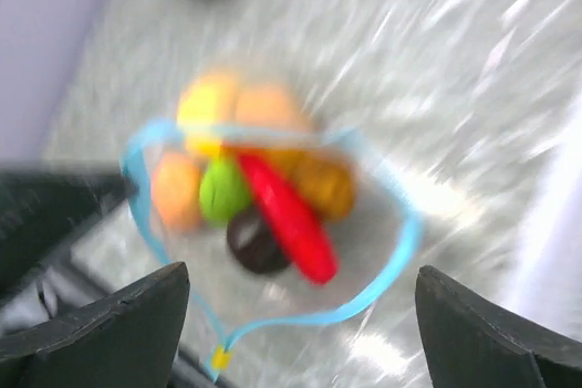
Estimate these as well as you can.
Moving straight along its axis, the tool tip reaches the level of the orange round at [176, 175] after 20.1 cm.
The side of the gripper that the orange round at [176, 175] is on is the left.
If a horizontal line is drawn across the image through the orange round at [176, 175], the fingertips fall below it.
